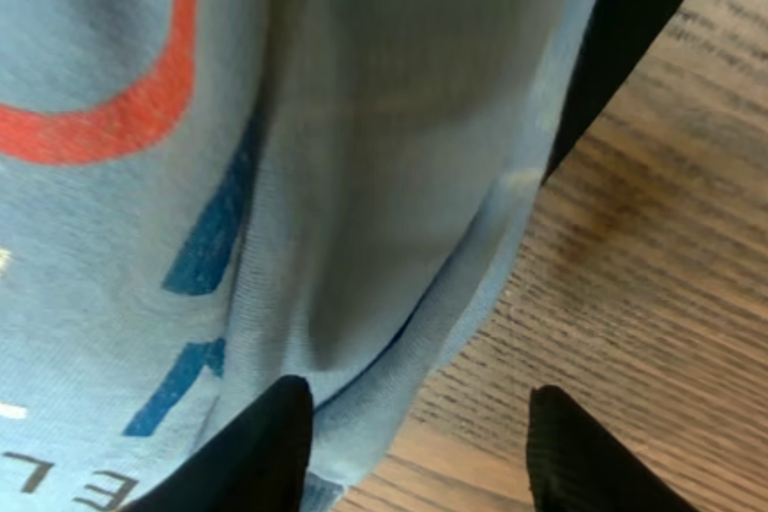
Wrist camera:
How far apart are the jaw tips and the light blue T-shirt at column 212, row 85?
60 mm

